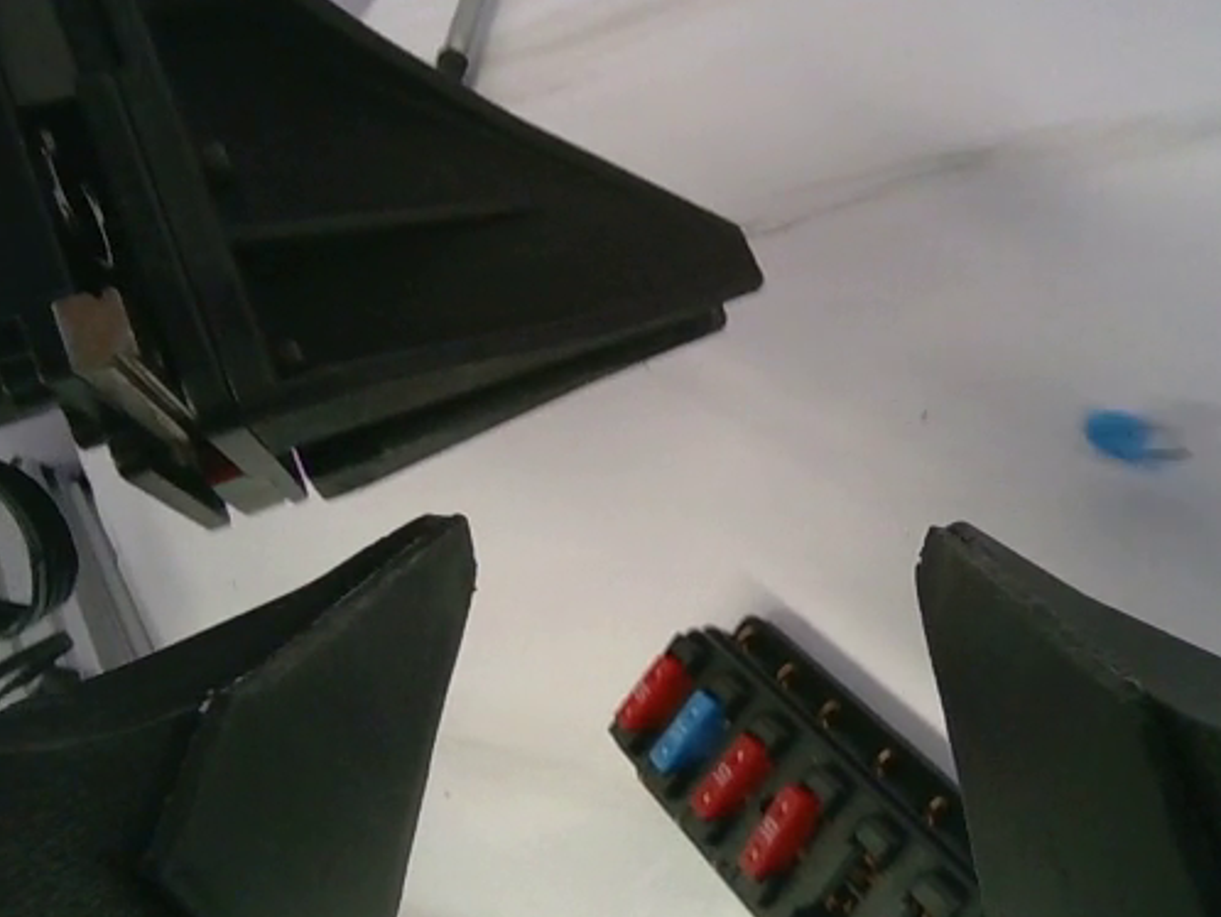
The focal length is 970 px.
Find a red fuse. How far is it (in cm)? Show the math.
Position in the image: (790, 822)
Endpoints: (755, 876), (810, 789)
Size in the image = sqrt((810 - 755)^2 + (876 - 789)^2) = 103 px
True size: about 2.0 cm
Depth = focal length * true size / size in the image = 970 * 2.0 / 103 = 18.8 cm
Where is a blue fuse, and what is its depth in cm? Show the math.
Position in the image: (692, 736)
Endpoints: (664, 773), (718, 703)
Size in the image = sqrt((718 - 664)^2 + (773 - 703)^2) = 88 px
True size: about 1.9 cm
Depth = focal length * true size / size in the image = 970 * 1.9 / 88 = 20.9 cm
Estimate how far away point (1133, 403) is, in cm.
22.5
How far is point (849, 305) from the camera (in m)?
0.283
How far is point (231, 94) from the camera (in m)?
0.133
